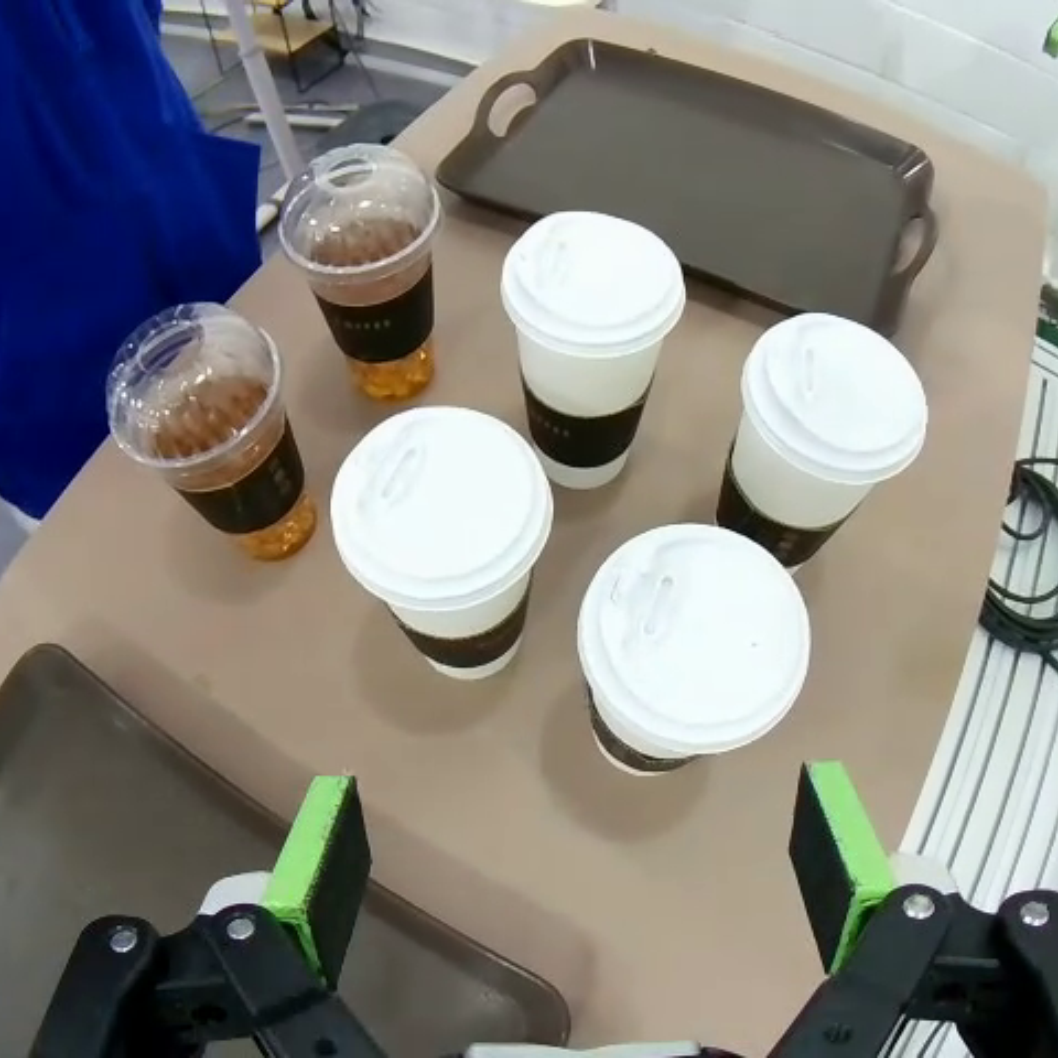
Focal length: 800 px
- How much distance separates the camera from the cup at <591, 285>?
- Looks like 14.3 in.
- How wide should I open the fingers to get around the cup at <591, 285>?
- Best guess: 3.0 in.
